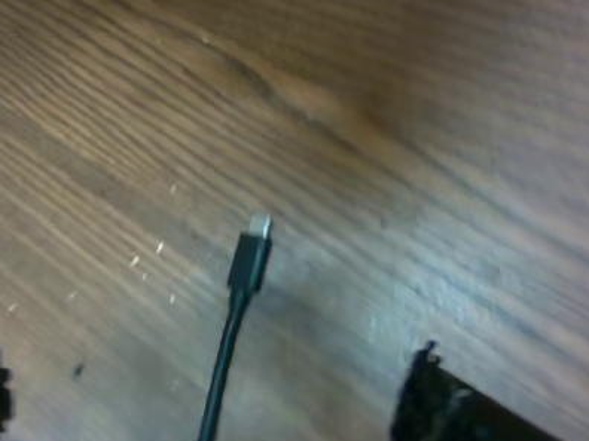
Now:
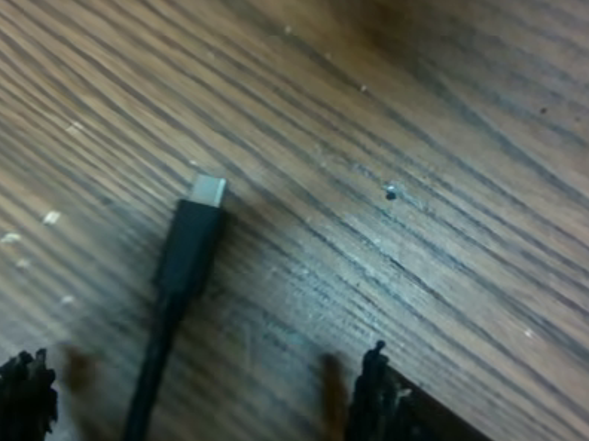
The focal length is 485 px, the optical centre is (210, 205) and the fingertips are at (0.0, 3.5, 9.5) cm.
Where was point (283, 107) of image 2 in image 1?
[308, 168]
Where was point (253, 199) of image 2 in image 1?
[292, 232]
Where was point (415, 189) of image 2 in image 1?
[401, 220]
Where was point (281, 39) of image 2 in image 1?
[305, 123]
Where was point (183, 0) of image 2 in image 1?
[239, 101]
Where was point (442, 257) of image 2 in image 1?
[421, 266]
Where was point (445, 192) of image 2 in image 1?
[423, 221]
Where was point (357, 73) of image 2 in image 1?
[358, 141]
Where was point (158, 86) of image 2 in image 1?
[224, 159]
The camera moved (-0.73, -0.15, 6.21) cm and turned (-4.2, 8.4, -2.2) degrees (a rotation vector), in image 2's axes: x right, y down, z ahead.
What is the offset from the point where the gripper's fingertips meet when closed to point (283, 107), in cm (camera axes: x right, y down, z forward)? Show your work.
Match in image 1: (308, 168)
Lens distortion: small
Corrected for the turn = (308, 168) rotated by (4.2, -8.4, 2.2) degrees = (238, 135)
Shift in x = 238 - 283 = -45 px
Pixels from centre = 238 - 210 = 28 px
Depth = (focal length * move right - pixels from centre * move ahead) / shift = (485 * (-0.73) - 28 * 6.21) / (-45) = (-354.05 - 173.88) / (-45) = -527.93 / (-45) = 11.7 cm
Right of the camera = (x - centre x) * depth / focal length = (283 - 210) * 11.7 / 485 = 1.8 cm
Down from the camera = (y - centre y) * depth / focal length = (107 - 205) * 11.7 / 485 = -2.4 cm
From the fingertips = (right, down, depth) - fingertips = (1.8, -2.4, 11.7) - (0.0, 3.5, 9.5) = (1.8, -5.9, 2.2) cm
Between the fingers? no
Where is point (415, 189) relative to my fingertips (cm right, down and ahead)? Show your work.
Match in image 1: (401, 220)
Lens distortion: small
Corrected for the turn = (401, 220) rotated by (4.2, -8.4, 2.2) degrees = (323, 190)
Shift in x = 323 - 415 = -92 px
Pixels from centre = 323 - 210 = 113 px
Depth = (focal length * move right - pixels from centre * move ahead) / shift = (485 * (-0.73) - 113 * 6.21) / (-92) = (-354.05 - 701.73) / (-92) = -1055.78 / (-92) = 11.5 cm
Right of the camera = (x - centre x) * depth / focal length = (415 - 210) * 11.5 / 485 = 4.9 cm
Down from the camera = (y - centre y) * depth / focal length = (189 - 205) * 11.5 / 485 = -0.4 cm
From the fingertips = (right, down, depth) - fingertips = (4.9, -0.4, 11.5) - (0.0, 3.5, 9.5) = (4.9, -3.9, 2.0) cm
Between the fingers? no
